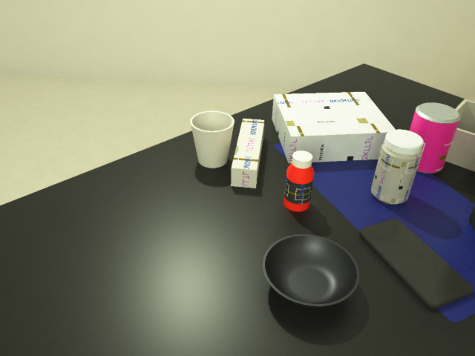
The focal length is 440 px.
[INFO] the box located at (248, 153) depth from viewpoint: 777 millimetres
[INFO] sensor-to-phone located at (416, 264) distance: 613 millimetres
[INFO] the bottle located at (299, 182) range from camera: 679 millimetres
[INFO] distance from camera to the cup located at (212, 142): 766 millimetres
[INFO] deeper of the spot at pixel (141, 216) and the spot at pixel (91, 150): the spot at pixel (91, 150)
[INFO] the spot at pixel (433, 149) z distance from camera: 773 millimetres
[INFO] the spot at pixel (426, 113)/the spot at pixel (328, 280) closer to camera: the spot at pixel (328, 280)
